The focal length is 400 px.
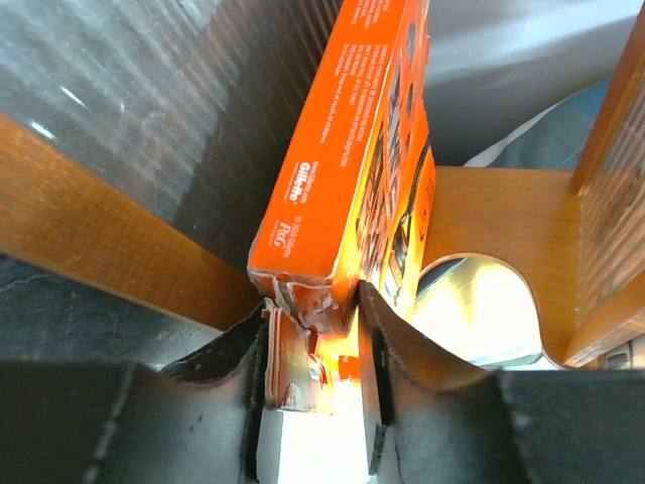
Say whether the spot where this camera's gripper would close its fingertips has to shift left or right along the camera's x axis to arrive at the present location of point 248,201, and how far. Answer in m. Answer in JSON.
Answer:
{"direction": "left", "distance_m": 0.030}

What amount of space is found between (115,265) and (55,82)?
0.04 metres

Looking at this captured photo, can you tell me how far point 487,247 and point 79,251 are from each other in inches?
10.88

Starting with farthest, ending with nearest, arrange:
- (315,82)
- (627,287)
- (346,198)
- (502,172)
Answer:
(502,172) > (627,287) > (315,82) > (346,198)

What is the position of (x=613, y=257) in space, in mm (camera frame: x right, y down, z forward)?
(150, 8, 206)

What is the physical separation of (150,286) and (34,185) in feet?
0.11

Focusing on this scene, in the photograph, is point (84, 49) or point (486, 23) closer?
point (84, 49)

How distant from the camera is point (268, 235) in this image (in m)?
0.11

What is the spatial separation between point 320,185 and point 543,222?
0.773ft

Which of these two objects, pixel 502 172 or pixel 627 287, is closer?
pixel 627 287

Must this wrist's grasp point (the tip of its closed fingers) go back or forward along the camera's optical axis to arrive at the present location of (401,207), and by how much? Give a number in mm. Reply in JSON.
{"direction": "forward", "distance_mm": 86}

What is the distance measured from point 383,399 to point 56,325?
7.6 centimetres

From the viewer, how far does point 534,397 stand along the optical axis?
0.03 meters

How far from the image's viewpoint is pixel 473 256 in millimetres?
303

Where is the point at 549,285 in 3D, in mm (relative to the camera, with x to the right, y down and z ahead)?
(153, 29, 270)

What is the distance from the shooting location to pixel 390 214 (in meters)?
0.20

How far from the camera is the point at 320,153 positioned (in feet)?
0.40

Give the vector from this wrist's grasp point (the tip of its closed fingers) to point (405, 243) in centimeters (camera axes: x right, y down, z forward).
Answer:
(5.1, -1.9, 10.6)

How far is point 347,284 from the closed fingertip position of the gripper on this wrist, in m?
0.03

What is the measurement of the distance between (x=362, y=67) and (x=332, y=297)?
0.08 metres

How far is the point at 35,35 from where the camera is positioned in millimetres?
78

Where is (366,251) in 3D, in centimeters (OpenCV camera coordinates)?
(1.5, 0.3, 15.2)

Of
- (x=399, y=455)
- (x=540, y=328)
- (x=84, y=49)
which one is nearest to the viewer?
(x=399, y=455)

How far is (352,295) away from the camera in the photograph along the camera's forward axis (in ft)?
0.46

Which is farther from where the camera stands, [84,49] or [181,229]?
[181,229]

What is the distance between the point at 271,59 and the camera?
156 mm

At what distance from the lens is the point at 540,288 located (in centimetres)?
27.3
